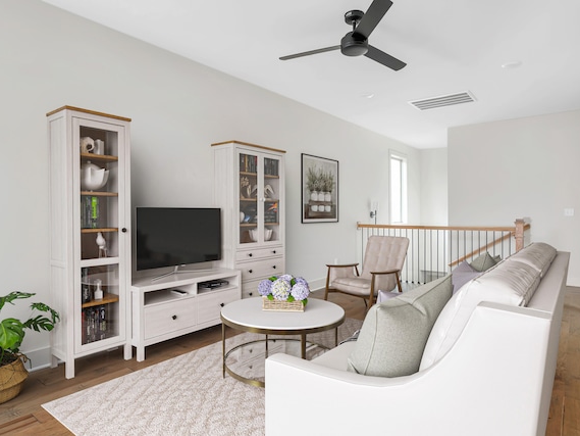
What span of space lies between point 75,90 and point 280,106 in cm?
249

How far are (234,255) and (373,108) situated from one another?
10.2 feet

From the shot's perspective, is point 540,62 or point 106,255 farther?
point 540,62

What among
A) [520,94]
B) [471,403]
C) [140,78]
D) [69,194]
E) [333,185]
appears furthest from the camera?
[333,185]

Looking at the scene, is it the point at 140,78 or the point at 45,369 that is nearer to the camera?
the point at 45,369

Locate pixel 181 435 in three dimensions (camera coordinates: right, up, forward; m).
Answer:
(-0.53, -1.07, 1.91)

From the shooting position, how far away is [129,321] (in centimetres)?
293

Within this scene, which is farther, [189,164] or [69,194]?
[189,164]

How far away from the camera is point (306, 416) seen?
131 centimetres

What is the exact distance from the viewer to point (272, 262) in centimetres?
414

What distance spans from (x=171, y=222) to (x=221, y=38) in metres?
1.65

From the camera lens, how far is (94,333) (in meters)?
2.77

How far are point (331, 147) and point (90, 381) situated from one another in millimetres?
4404

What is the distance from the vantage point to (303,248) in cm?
524

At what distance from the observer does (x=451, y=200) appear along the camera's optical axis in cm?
664

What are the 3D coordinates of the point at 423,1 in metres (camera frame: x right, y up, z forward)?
(0.95, 1.54, 2.72)

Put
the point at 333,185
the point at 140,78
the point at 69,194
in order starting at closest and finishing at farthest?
1. the point at 69,194
2. the point at 140,78
3. the point at 333,185

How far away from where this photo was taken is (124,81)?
10.9ft

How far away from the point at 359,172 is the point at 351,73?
260 centimetres

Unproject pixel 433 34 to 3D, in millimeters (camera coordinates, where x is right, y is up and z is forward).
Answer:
(1209, 1542, 3205)

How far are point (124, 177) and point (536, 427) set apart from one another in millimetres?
2828

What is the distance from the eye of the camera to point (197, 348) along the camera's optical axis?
316 cm

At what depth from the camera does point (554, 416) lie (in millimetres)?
2111
